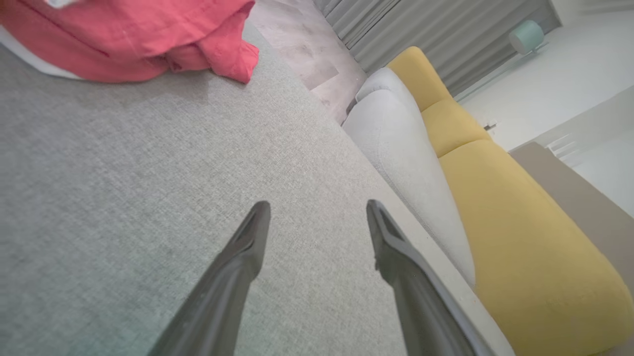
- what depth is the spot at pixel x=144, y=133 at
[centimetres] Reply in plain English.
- 13.6 cm.
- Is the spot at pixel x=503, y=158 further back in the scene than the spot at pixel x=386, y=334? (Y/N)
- Y
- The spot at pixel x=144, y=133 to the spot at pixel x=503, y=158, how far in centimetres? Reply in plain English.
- Looks like 152.9 cm.
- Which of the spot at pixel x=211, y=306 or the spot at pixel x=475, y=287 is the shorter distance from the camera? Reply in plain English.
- The spot at pixel x=211, y=306, by the look of it.
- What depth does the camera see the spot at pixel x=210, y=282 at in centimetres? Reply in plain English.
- It's roughly 6.6 cm from the lens.
